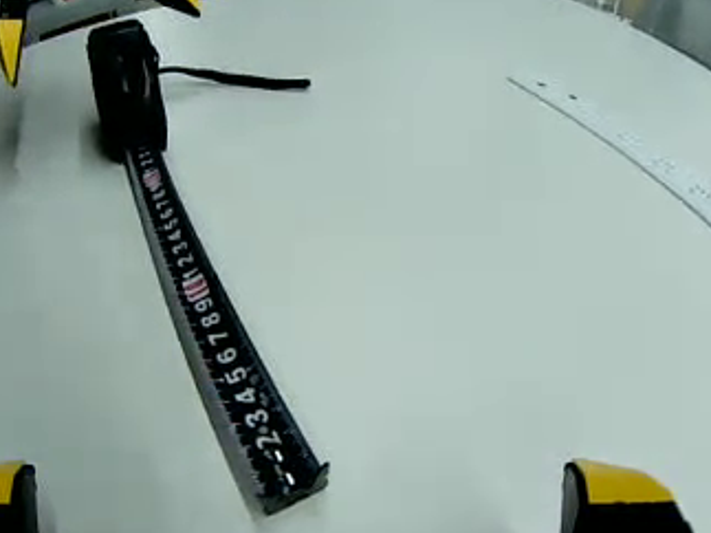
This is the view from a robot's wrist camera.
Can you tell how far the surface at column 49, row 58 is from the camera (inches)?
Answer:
17.4 inches
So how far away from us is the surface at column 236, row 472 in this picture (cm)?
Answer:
15.4 centimetres
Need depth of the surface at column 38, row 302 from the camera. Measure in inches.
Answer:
7.7 inches
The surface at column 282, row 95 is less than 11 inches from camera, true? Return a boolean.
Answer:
false
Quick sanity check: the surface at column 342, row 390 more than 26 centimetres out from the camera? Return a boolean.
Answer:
false
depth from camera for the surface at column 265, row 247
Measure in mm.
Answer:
235 millimetres
